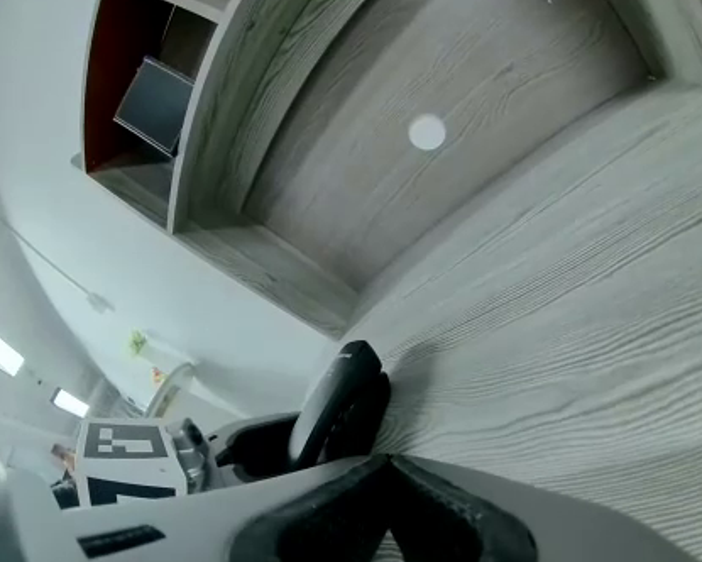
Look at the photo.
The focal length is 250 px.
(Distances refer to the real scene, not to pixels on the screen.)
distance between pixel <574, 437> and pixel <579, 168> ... 24.3cm.
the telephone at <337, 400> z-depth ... 19.5cm.
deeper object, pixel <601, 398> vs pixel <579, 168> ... Pixel <579, 168>.
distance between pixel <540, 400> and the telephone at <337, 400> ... 15.0cm.
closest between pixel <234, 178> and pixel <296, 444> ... Pixel <296, 444>.
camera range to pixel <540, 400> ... 10.3cm.
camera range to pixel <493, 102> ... 26.8cm.
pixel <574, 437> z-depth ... 7.5cm.
